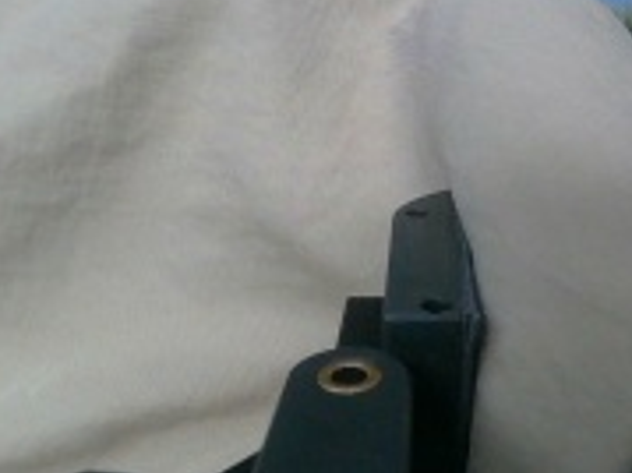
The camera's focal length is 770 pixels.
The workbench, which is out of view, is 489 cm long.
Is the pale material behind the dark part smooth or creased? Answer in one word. Creased
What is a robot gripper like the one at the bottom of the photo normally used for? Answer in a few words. Grasping and holding objects
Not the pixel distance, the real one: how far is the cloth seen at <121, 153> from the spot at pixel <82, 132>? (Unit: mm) ~8 millimeters
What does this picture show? A dark gripper part with a brass-coloured ring sits in front of a pale, softly creased cloth that fills most of the view.
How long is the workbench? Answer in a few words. 489 cm
